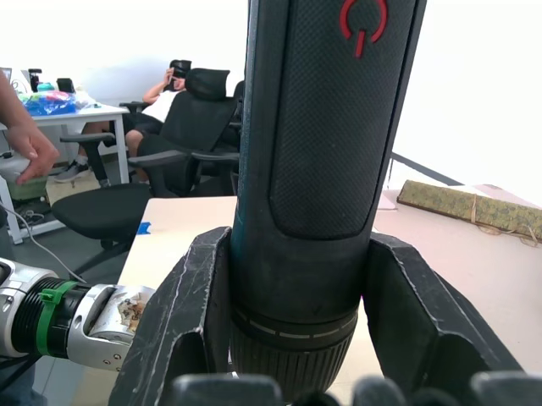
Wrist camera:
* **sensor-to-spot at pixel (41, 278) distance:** 11 in
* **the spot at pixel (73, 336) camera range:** 9 in
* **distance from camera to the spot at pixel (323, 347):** 3 in
